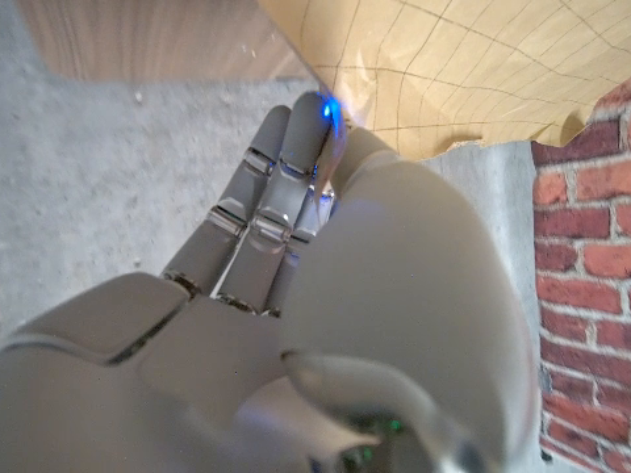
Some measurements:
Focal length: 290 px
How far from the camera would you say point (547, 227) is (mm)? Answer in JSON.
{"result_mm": 616}
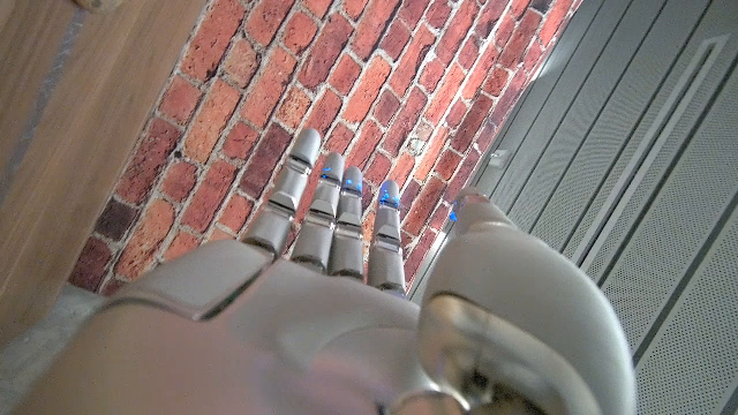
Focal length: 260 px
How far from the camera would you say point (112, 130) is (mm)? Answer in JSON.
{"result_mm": 477}
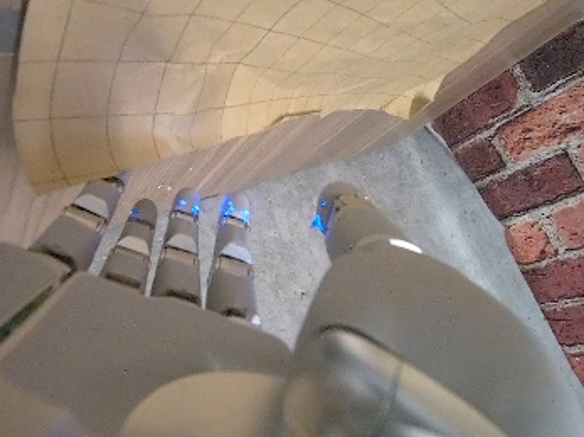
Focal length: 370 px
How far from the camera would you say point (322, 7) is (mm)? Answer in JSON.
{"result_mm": 194}
